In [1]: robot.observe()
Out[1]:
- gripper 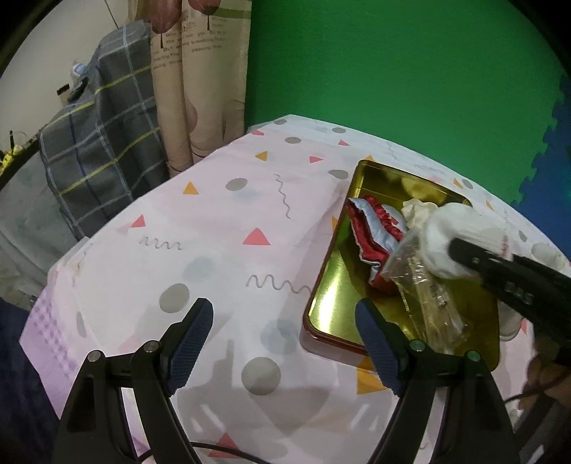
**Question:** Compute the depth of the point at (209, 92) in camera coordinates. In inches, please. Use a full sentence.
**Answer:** In this image, the depth of the point at (209, 92) is roughly 13.7 inches.

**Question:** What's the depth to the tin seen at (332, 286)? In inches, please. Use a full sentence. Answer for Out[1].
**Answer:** The distance between the lens and the tin seen at (332, 286) is 7.8 inches.

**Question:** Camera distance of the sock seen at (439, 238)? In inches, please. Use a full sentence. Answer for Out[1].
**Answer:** Along the camera's viewing axis, the sock seen at (439, 238) is 5.8 inches out.

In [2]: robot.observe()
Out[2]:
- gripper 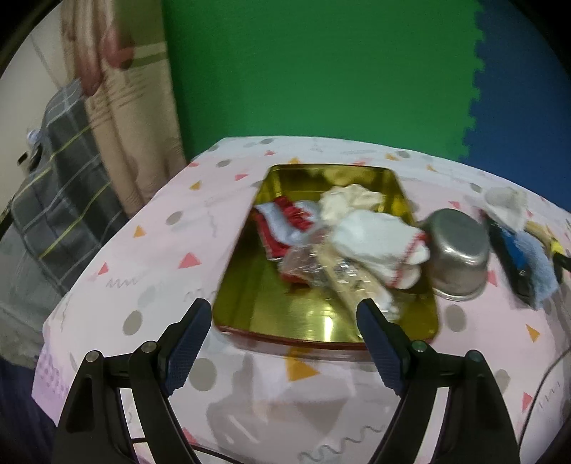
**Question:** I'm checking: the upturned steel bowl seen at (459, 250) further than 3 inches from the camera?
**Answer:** Yes.

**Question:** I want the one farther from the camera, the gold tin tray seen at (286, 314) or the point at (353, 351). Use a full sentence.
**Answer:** Comparing the gold tin tray seen at (286, 314) with the point at (353, 351), the object at greater depth is the gold tin tray seen at (286, 314).

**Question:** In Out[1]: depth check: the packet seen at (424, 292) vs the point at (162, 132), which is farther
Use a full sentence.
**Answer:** As for the packet seen at (424, 292) and the point at (162, 132), the farther away is the point at (162, 132).

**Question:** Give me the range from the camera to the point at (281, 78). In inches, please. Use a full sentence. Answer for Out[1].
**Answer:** The picture puts the point at (281, 78) at a depth of 18.2 inches.

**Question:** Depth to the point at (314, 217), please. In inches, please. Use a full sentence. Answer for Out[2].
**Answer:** The camera sees the point at (314, 217) at a depth of 9.8 inches.

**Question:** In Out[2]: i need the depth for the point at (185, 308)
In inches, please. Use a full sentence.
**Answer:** The distance between the lens and the point at (185, 308) is 8.2 inches.

